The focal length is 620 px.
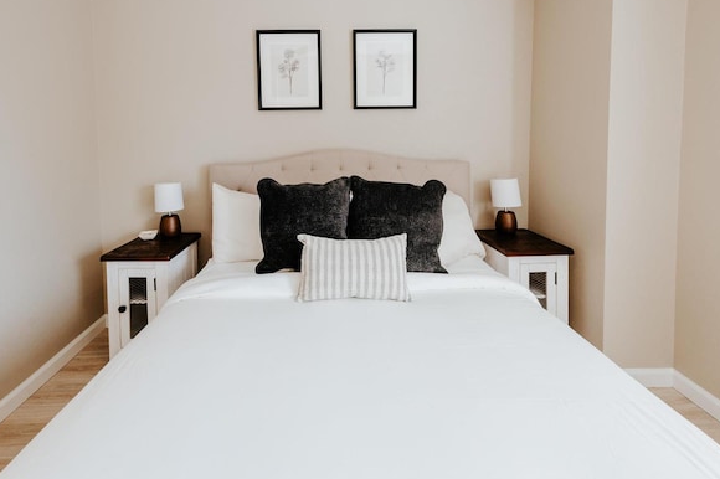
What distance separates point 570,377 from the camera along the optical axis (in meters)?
1.68

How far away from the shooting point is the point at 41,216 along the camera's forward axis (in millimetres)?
3166

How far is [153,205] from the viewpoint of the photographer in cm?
389

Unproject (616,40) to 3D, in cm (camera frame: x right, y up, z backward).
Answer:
(120, 93, -288)

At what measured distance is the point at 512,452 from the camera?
50.5 inches

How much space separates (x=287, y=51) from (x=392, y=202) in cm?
135

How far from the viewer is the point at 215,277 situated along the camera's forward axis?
288 cm

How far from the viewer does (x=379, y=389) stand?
1623 mm

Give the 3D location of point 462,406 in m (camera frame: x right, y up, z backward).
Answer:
(0.25, -0.41, -1.51)

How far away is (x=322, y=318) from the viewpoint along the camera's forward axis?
2302 millimetres

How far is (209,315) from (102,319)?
1.98m

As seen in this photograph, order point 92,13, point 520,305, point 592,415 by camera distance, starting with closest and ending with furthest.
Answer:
point 592,415 < point 520,305 < point 92,13

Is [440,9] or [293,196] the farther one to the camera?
[440,9]

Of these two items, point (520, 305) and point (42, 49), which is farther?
point (42, 49)

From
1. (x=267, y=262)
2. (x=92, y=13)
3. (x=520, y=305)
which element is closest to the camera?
(x=520, y=305)

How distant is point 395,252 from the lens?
2646 millimetres

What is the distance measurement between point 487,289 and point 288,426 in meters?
1.53

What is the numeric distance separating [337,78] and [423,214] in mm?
1258

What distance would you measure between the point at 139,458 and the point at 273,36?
2.96m

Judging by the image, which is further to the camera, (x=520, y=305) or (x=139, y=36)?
(x=139, y=36)

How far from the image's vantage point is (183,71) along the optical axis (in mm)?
3766

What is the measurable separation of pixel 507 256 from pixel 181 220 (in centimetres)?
201

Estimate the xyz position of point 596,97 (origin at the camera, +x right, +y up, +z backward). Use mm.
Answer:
(1167, 701, -3036)
